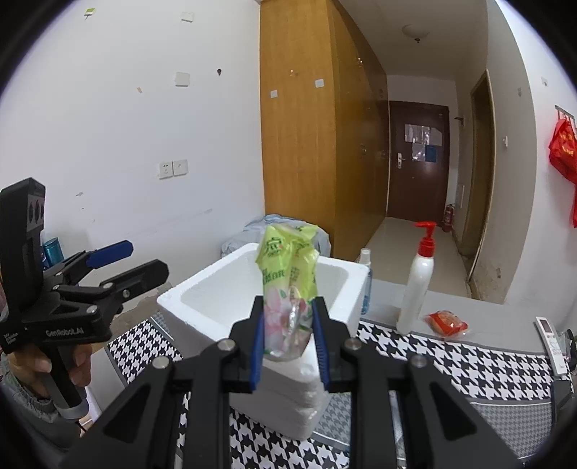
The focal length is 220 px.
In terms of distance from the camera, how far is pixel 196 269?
50.67 inches

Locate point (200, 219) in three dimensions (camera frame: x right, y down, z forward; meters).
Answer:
(-0.530, -0.155, 1.244)

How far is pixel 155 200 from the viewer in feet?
3.190

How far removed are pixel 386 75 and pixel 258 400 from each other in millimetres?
4149

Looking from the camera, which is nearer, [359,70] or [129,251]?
[129,251]

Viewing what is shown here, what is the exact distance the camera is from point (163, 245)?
106.5cm

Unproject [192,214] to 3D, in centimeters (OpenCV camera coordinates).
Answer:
(-56.0, -17.9, 119.0)

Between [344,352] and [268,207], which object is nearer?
[344,352]

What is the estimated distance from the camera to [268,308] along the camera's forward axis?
10.1 cm

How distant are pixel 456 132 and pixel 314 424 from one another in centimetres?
398.1

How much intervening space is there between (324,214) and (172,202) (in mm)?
972

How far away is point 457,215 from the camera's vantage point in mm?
2513

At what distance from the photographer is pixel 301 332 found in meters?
0.103

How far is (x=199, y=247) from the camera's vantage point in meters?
1.287

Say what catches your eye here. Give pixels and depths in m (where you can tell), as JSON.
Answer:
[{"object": "red cap", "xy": [426, 247], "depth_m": 0.294}, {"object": "remote", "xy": [551, 338]}, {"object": "small spray bottle", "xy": [367, 292]}, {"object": "red packet", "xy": [446, 322], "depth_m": 0.316}]

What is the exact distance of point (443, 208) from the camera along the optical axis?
2.993 metres

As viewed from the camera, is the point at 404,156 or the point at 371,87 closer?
the point at 371,87

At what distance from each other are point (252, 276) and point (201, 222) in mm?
1068
